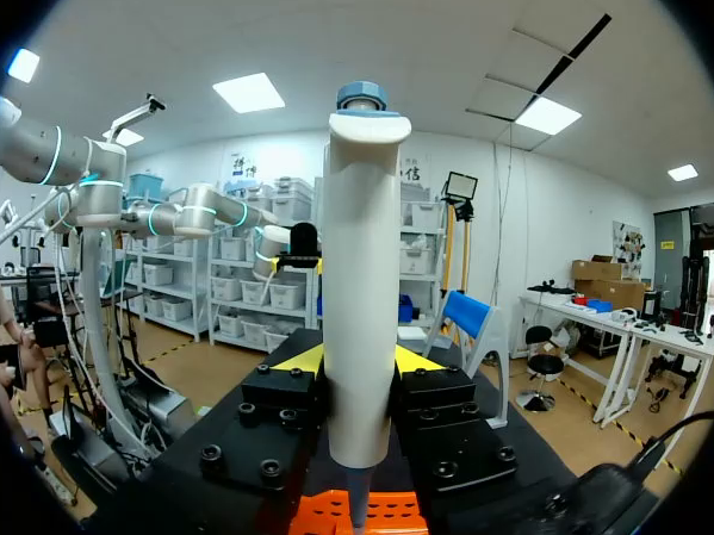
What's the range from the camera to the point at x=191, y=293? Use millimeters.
Approx. 2479mm
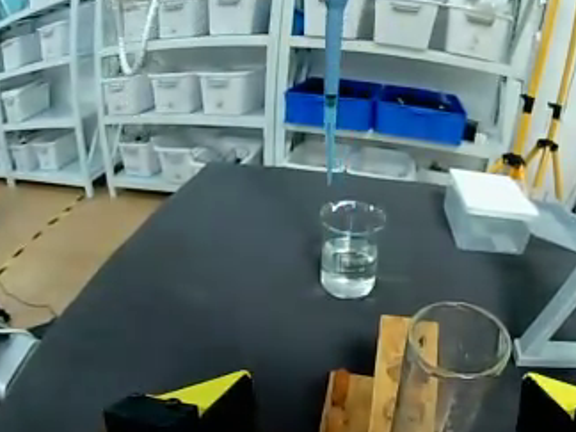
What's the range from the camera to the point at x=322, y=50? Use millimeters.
Approx. 2092mm
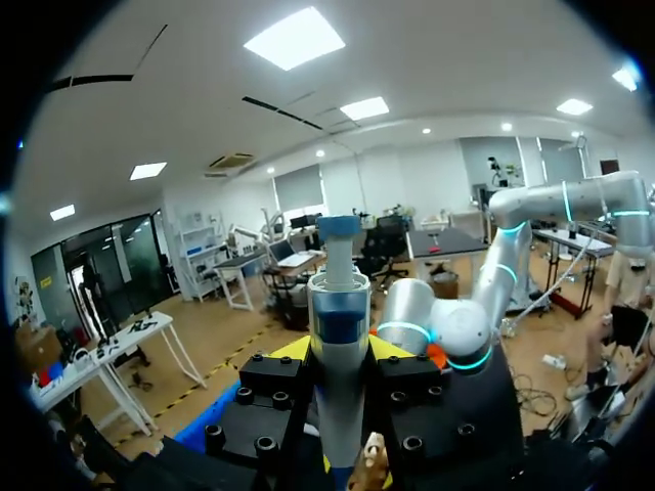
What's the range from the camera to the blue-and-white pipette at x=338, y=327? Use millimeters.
Approx. 89mm
